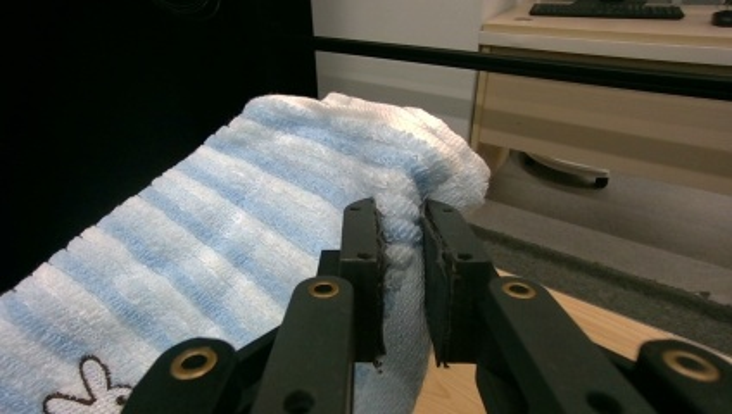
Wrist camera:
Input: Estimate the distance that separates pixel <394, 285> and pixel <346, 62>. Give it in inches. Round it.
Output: 61in or so.
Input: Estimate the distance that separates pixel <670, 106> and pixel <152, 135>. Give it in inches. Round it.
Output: 59in or so.
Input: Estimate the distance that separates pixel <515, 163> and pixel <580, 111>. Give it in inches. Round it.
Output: 29in or so.
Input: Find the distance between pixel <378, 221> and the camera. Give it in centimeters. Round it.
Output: Looks like 10cm.
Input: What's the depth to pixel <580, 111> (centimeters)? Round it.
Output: It's about 117cm away.
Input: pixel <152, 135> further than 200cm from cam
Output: no
